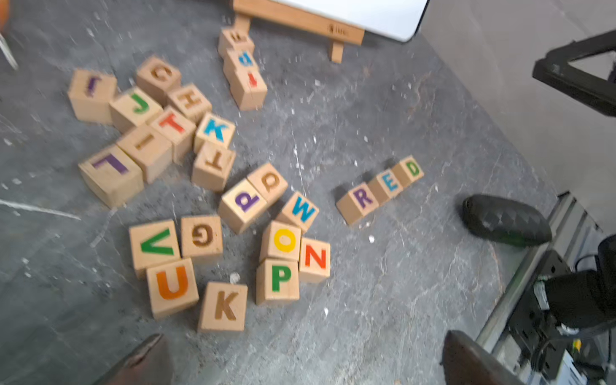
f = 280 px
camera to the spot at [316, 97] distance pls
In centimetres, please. 39.9 centimetres
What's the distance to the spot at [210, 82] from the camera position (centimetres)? 33.0 centimetres
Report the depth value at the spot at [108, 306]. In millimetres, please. 202 millimetres
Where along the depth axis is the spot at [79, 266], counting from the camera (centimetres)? 20.5 centimetres
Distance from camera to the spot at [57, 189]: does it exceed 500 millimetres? No
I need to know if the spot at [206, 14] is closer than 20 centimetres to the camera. No
